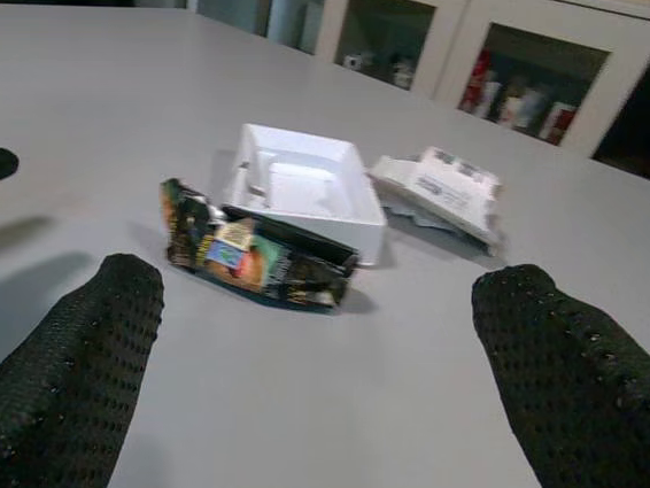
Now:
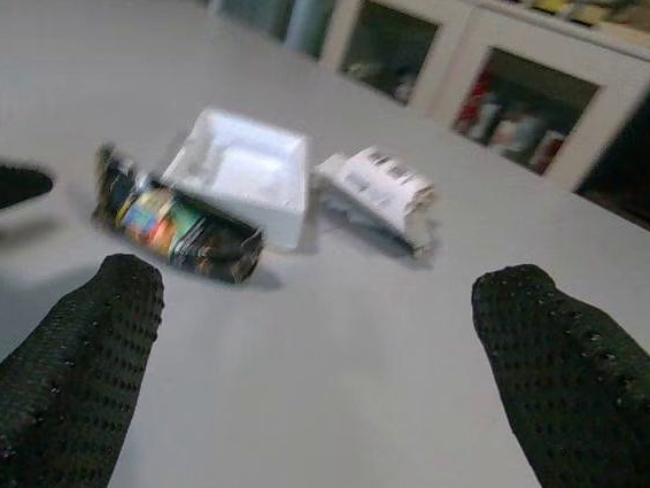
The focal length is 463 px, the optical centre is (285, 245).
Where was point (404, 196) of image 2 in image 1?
[483, 195]
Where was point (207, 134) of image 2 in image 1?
[255, 152]
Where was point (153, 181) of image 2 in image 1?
[228, 213]
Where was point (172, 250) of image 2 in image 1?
[264, 283]
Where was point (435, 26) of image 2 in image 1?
[432, 9]
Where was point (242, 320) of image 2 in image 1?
[354, 351]
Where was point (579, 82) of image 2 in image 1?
[585, 50]
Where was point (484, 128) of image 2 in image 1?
[488, 106]
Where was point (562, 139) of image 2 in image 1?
[573, 110]
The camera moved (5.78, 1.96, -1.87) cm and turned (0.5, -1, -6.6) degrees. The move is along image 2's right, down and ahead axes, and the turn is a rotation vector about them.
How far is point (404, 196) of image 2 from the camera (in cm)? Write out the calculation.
Match in image 1: (483, 195)
Lens distortion: small
With the camera's turn undone = (483, 195) rotated by (-0.5, 1, 6.6) degrees = (497, 222)
Parallax in x = 497 - 404 = 93 px
Pixels from centre = 497 - 285 = 212 px
Depth = (focal length · move right - pixels from centre · move ahead) / parallax = (463 · 5.78 - 212 · (-1.87)) / 93 = (2676.14 - (-396.44)) / 93 = 3072.58 / 93 = 33.0 cm
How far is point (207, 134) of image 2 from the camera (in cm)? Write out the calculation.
Match in image 1: (255, 152)
Lens distortion: small
With the camera's turn undone = (255, 152) rotated by (-0.5, 1, 6.6) degrees = (274, 154)
Parallax in x = 274 - 207 = 67 px
Pixels from centre = 274 - 285 = -11 px
Depth = (focal length · move right - pixels from centre · move ahead) / parallax = (463 · 5.78 - (-11) · (-1.87)) / 67 = (2676.14 - 20.57) / 67 = 2655.57 / 67 = 39.6 cm
